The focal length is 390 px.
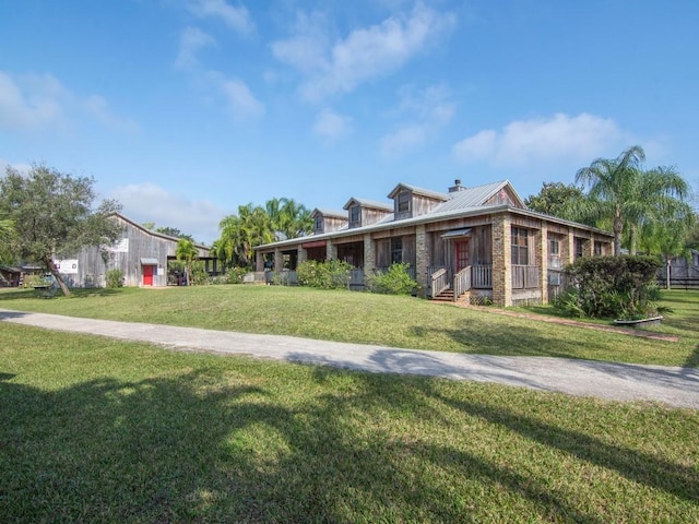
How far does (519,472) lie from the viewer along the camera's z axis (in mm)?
2926

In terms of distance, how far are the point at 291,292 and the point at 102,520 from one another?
48.6 feet

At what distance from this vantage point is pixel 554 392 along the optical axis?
4.81 meters

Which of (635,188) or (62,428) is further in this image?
(635,188)

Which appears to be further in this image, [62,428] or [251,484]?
[62,428]

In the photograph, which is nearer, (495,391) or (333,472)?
(333,472)

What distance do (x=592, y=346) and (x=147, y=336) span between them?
368 inches

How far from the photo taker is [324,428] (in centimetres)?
368

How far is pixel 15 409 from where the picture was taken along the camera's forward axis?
4184mm

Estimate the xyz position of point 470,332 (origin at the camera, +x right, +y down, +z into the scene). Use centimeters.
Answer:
(280, 163, 911)

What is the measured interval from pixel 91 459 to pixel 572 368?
6.25 metres

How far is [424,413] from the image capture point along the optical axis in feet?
13.4

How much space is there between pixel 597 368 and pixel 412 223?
13.1 metres

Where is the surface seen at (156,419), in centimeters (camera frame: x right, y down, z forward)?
(-189, 155, 385)

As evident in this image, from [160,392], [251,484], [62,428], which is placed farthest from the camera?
[160,392]

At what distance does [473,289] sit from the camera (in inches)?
650

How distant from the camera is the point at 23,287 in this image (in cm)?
3625

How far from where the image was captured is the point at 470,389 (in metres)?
4.87

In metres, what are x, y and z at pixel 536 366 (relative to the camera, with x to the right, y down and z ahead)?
(2.96, 1.65, 6.21)

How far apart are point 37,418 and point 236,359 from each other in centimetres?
280

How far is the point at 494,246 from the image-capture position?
15.6m

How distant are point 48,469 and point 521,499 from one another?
342 cm

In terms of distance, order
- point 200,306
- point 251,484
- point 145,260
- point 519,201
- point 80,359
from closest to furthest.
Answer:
1. point 251,484
2. point 80,359
3. point 200,306
4. point 519,201
5. point 145,260
